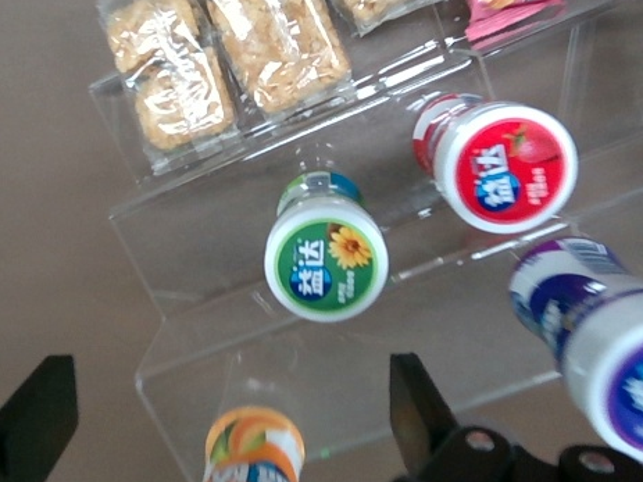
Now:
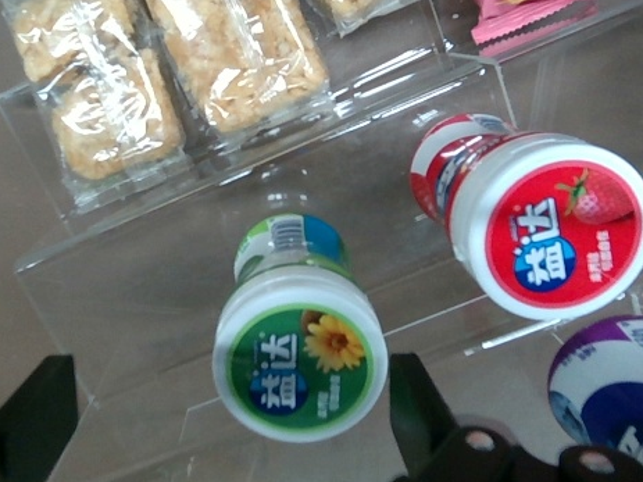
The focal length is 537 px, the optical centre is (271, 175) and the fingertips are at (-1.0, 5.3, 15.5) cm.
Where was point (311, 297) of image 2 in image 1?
[333, 214]
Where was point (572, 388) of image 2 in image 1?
[523, 286]
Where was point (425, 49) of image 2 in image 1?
[430, 45]
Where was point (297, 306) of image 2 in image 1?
[324, 220]
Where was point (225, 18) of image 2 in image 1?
[270, 23]
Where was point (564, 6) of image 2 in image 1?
[539, 9]
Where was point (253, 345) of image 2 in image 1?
[293, 248]
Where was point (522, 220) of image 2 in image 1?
[480, 159]
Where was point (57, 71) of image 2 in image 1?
[141, 64]
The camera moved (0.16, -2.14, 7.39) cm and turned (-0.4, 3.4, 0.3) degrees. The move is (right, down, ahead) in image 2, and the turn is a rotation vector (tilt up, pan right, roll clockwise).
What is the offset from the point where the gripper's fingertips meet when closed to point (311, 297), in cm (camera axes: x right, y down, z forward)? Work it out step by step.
Same point in image 1: (333, 214)
Lens distortion: small
Corrected for the turn = (333, 214) rotated by (0.4, -3.4, -0.3) degrees = (301, 210)
Parallax in y = 210 - 297 = -87 px
Pixels from centre = 210 - 175 = 35 px
Depth = (focal length * move down - pixels from centre * move ahead) / parallax = (537 * (-2.14) - 35 * 7.39) / (-87) = (-1149.18 - 258.65) / (-87) = -1407.83 / (-87) = 16.2 cm
Right of the camera = (x - centre x) * depth / focal length = (311 - 271) * 16.2 / 537 = 1.2 cm
Down from the camera = (y - centre y) * depth / focal length = (297 - 175) * 16.2 / 537 = 3.7 cm
From the fingertips = (right, down, depth) - fingertips = (1.2, 3.7, 16.2) - (-1.0, 5.3, 15.5) = (2.2, -1.6, 0.7) cm
Would the fingertips close on that exact spot? maybe
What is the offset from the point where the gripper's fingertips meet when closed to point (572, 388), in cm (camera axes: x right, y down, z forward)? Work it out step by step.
Same point in image 1: (523, 286)
Lens distortion: small
Corrected for the turn = (523, 286) rotated by (0.4, -3.4, -0.3) degrees = (485, 278)
Parallax in y = 278 - 388 = -110 px
Pixels from centre = 278 - 175 = 103 px
Depth = (focal length * move down - pixels from centre * move ahead) / parallax = (537 * (-2.14) - 103 * 7.39) / (-110) = (-1149.18 - 761.17) / (-110) = -1910.35 / (-110) = 17.4 cm
Right of the camera ~ 9.9 cm
Down from the camera ~ 7.0 cm
From the fingertips = (right, down, depth) - fingertips = (9.9, 7.0, 17.4) - (-1.0, 5.3, 15.5) = (10.9, 1.7, 1.9) cm
Would the fingertips close on that exact spot? no
